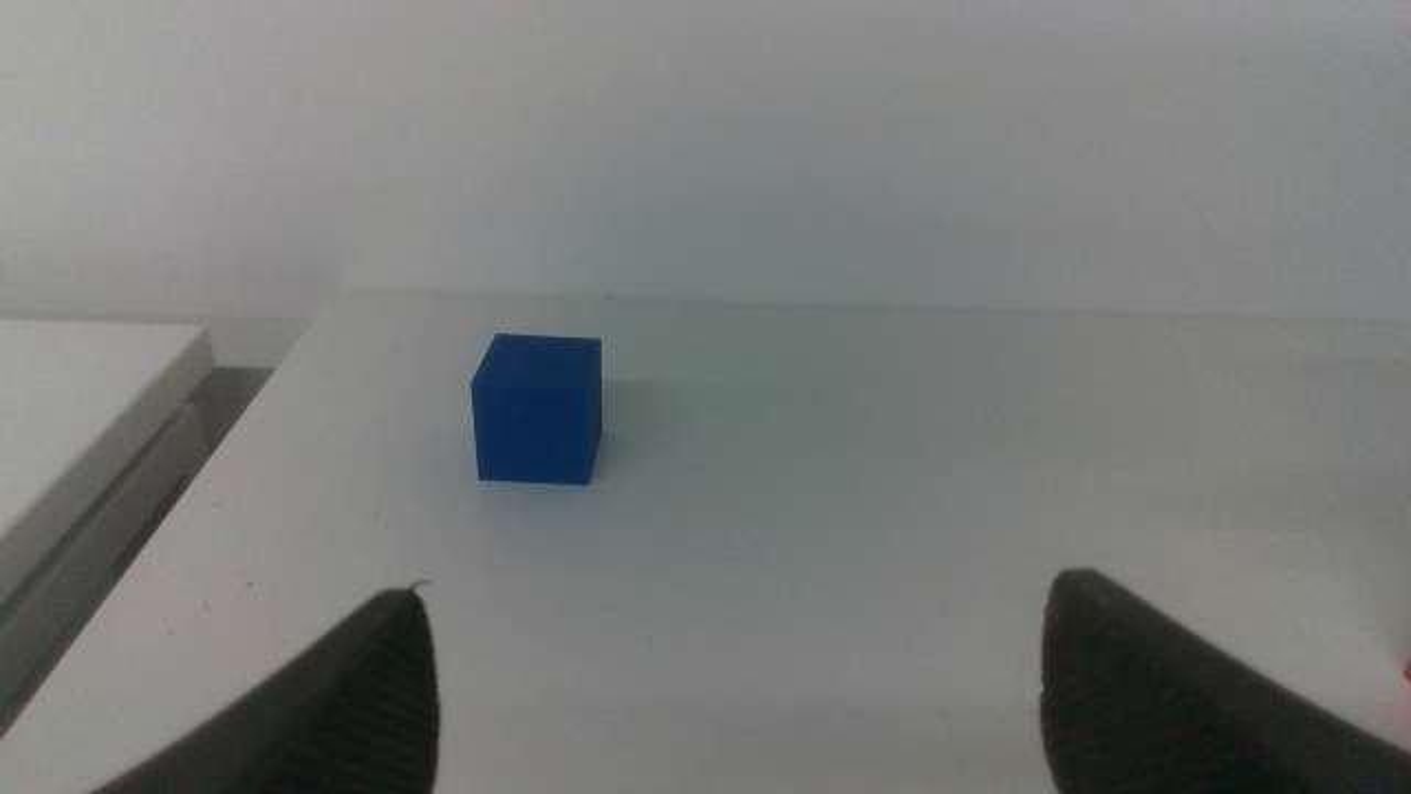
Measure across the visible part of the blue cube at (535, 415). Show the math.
True size ~ 7.0 cm
Edge pixels: (535, 336), (535, 481)
Size in the image = 481 - 336 = 145 px
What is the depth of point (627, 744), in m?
0.33
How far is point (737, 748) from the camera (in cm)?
32.9
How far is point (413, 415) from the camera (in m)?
0.51
